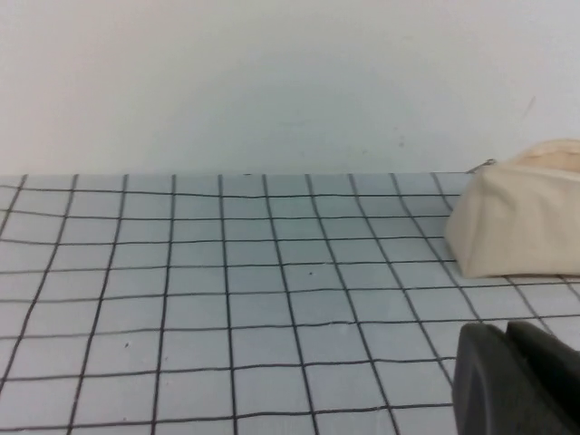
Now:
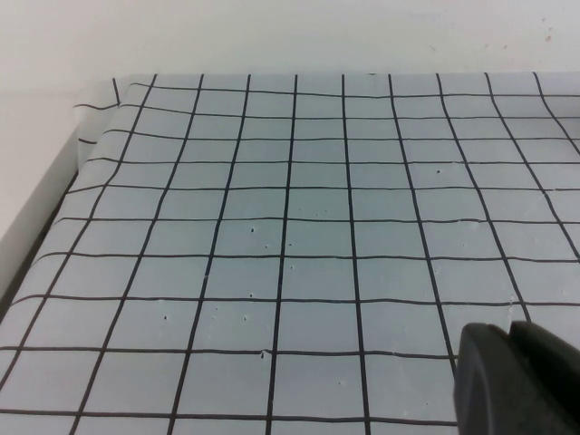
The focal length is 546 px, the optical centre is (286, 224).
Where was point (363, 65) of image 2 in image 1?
[240, 166]
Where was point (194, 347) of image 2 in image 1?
out of view
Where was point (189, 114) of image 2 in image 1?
[62, 217]
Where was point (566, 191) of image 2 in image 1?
[424, 290]
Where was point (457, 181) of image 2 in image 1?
[327, 282]
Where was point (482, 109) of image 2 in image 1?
[348, 209]
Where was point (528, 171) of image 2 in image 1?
[390, 271]
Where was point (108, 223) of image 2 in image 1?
out of view
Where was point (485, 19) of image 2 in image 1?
[346, 128]
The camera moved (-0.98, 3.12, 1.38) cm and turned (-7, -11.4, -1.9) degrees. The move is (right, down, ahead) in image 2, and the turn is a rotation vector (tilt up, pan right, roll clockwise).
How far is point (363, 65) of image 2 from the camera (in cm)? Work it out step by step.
In image 1: (240, 166)
Lens distortion: small
Corrected for the turn = (240, 166) rotated by (7, 11.4, 1.9) degrees = (352, 97)
Shift in y = 97 - 65 = 32 px
Pixels from centre = 97 - 224 = -127 px
Depth = (focal length × move down - pixels from centre × move ahead) / shift = (546 × 3.12 - (-127) × 1.38) / 32 = (1703.52 - (-175.26)) / 32 = 1878.78 / 32 = 58.7 cm
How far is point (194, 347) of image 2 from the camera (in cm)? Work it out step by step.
In image 1: out of view, so can't triangulate
Depth by eye ≈ 31.9 cm
